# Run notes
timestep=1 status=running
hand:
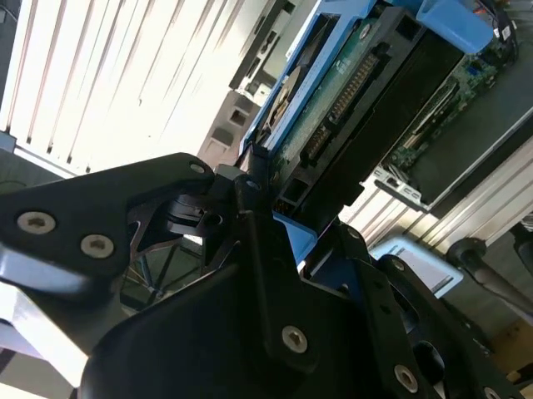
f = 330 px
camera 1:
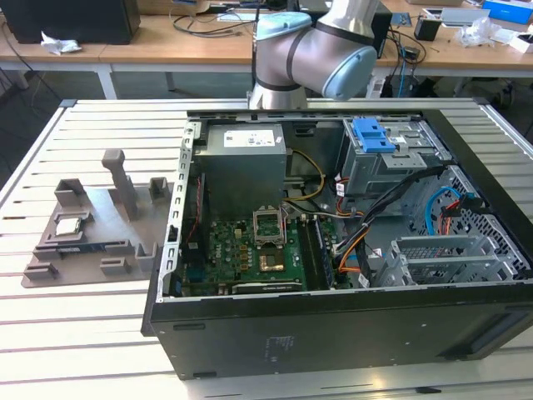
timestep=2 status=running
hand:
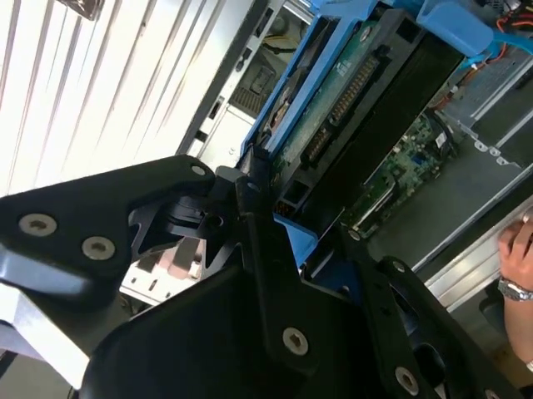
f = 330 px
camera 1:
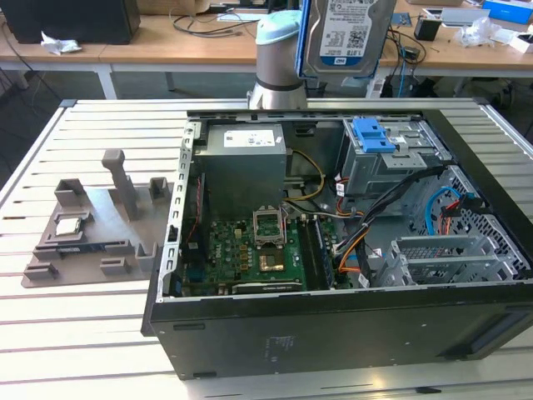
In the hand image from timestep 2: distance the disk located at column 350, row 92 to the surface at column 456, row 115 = 34.2cm
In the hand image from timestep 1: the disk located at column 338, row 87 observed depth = 11.7cm
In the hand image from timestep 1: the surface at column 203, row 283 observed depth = 7.8cm
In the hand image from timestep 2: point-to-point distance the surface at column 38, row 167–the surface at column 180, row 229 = 59.7cm
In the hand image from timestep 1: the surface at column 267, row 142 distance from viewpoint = 17.0cm
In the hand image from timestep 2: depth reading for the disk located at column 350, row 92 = 11.3cm
